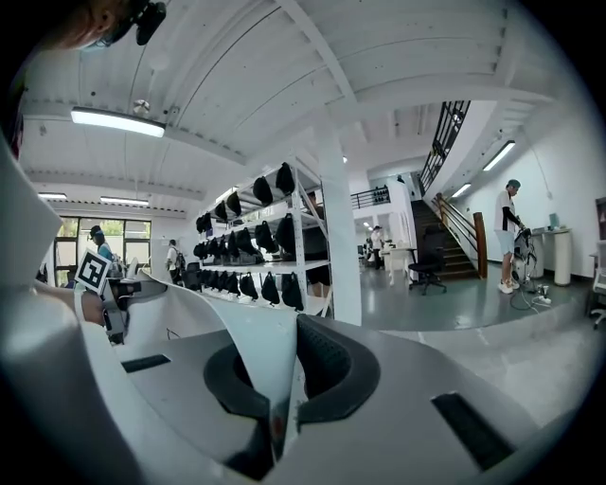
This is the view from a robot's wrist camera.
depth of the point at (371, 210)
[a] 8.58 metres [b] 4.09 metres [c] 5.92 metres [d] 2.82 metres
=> [c]
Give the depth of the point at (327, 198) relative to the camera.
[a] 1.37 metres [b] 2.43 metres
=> [a]
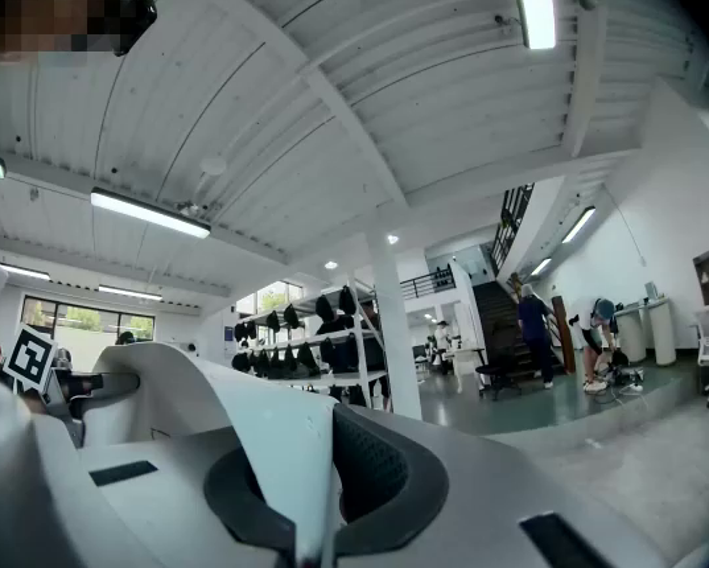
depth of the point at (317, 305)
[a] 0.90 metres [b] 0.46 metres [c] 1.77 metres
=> [c]
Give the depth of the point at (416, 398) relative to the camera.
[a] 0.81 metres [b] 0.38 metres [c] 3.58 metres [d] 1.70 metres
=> [d]
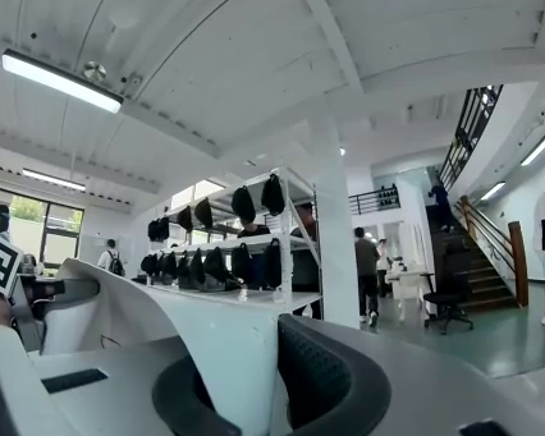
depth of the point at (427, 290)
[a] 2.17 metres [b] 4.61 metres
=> [a]
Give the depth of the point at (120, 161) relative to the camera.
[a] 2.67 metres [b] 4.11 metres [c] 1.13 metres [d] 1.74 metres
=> [a]
